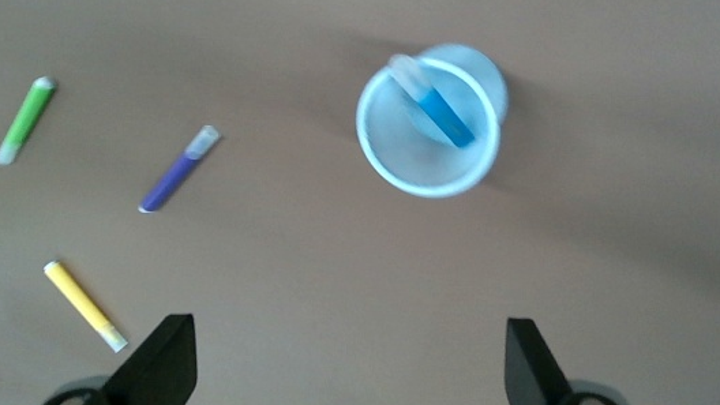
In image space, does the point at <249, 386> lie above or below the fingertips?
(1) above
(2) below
2
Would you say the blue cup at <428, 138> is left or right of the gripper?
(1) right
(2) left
1
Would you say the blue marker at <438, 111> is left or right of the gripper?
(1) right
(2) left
1
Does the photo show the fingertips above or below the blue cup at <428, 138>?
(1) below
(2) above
1
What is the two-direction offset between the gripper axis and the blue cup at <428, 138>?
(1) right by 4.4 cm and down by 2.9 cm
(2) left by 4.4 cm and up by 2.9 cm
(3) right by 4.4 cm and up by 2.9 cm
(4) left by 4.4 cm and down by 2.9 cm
3
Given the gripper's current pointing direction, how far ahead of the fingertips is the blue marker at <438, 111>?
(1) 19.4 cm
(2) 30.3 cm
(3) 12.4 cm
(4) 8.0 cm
1
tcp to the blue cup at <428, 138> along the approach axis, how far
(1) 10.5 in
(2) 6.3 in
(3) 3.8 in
1
